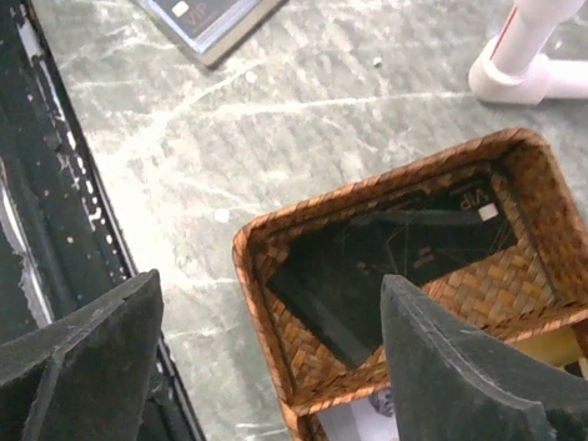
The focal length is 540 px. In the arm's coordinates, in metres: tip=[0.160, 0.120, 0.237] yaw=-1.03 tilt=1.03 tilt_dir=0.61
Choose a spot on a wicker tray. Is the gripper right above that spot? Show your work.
Wicker tray: pixel (534, 290)
Going straight down, the gripper lands at: (317, 298)
Gap right in the image ≈ 0.146 m
Gap up in the image ≈ 0.004 m
Image right, in the arm's axes = (cos(yaw), sin(yaw)) = (cos(-1.03), sin(-1.03)) = (0.515, -0.857)
Image up, in the arm's axes = (-sin(yaw), cos(yaw)) = (0.857, 0.515)
Move = gap right × image right + gap up × image up = 0.146 × (0.515, -0.857) + 0.004 × (0.857, 0.515) = (0.079, -0.123) m
New position = tip + move = (0.160, 0.120) + (0.079, -0.123) = (0.239, -0.003) m
Distance to move = √(0.079² + (-0.123)²) = 0.146 m
Lined up (within 0.02 m)? 0.146 ≥ 0.02, so no
